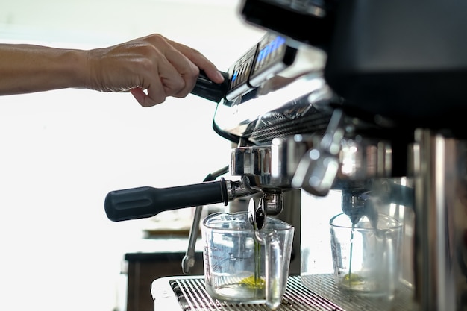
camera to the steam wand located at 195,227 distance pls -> roughly 94.6 centimeters
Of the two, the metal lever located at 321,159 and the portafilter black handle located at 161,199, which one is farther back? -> the portafilter black handle
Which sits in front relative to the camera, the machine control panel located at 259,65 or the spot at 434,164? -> the spot at 434,164
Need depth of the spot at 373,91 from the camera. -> roughly 57.0 centimeters
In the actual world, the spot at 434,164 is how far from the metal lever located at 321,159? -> roughly 8.7 centimeters
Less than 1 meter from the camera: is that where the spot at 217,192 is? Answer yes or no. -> yes
